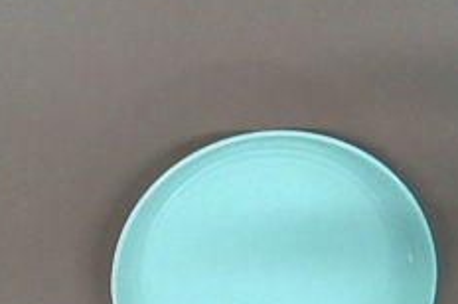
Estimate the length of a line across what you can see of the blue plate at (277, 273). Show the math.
True size ≈ 19.6 cm
Edge pixels: (113, 279), (435, 279)
Size in pixels = 435 − 113 = 322 px
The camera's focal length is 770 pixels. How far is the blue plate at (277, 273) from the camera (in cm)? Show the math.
Distance from the camera = focal length × true size ÷ size in pixels = 770 × 19.6 ÷ 322 = 46.9 cm
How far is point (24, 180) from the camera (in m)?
0.471
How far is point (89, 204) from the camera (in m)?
0.476
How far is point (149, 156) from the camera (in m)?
0.467
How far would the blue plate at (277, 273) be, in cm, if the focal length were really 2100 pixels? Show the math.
Distance from the camera = focal length × true size ÷ size in pixels = 2100 × 19.6 ÷ 322 = 127.8 cm
